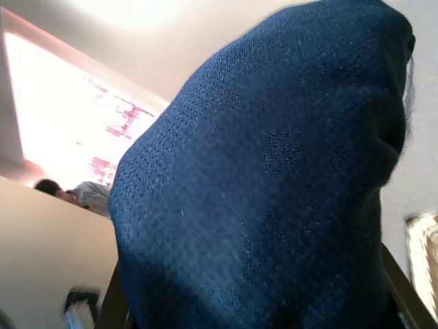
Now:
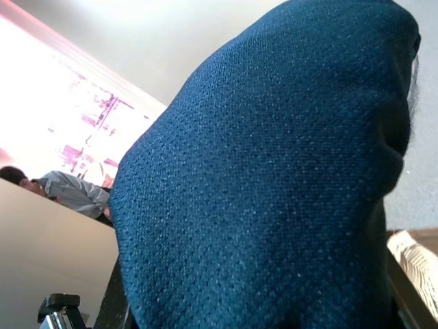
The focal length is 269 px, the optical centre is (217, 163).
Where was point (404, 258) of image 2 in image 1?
[432, 243]
